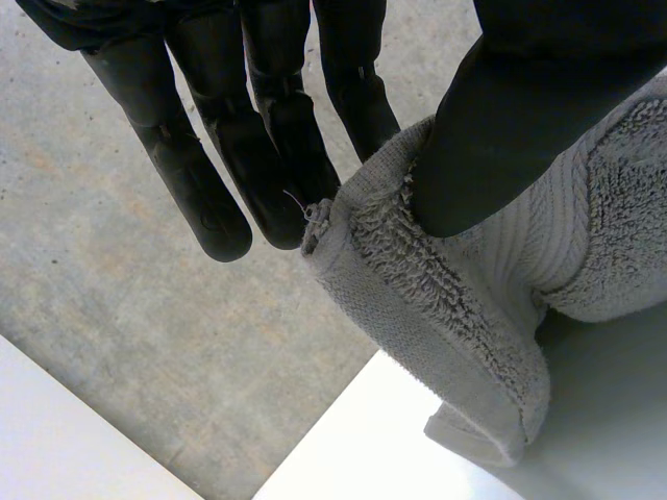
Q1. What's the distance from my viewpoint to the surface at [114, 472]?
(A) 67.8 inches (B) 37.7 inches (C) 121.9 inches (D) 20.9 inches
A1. D

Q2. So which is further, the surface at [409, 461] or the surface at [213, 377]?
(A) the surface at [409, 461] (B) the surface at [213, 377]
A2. B

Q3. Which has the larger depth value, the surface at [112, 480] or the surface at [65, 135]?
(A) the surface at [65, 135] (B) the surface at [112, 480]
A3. A

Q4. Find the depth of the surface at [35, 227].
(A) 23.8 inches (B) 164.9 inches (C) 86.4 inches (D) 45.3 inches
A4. A

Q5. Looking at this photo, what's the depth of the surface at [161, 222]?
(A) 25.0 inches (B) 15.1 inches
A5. A

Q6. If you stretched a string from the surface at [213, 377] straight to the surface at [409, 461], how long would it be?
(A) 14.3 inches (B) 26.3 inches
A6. A

